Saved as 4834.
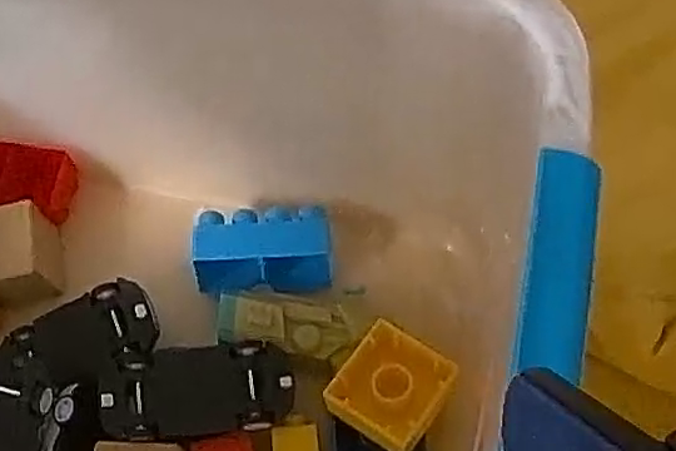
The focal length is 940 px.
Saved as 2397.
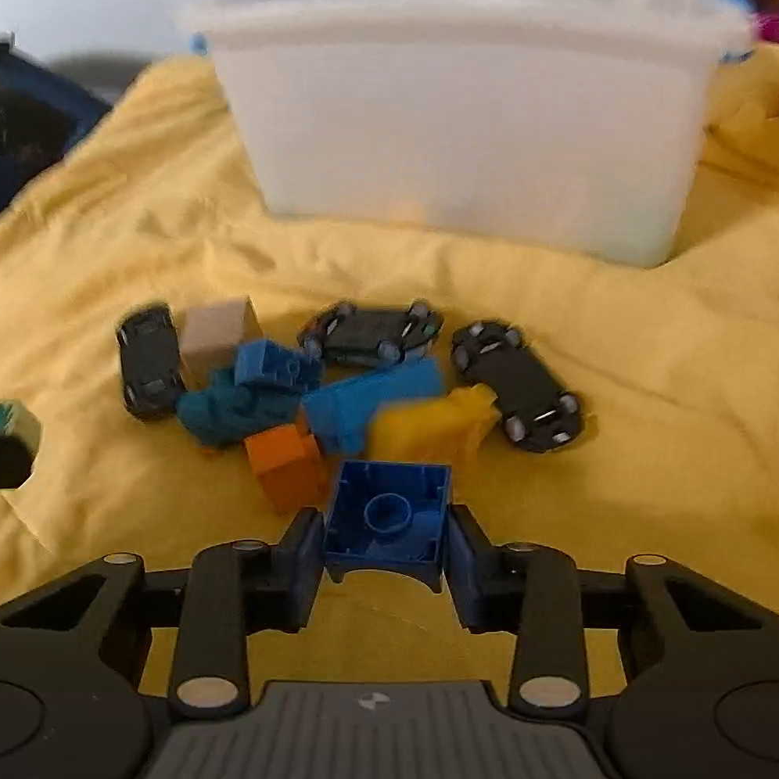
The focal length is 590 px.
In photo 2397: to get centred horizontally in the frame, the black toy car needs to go left.
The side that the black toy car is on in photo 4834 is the left.
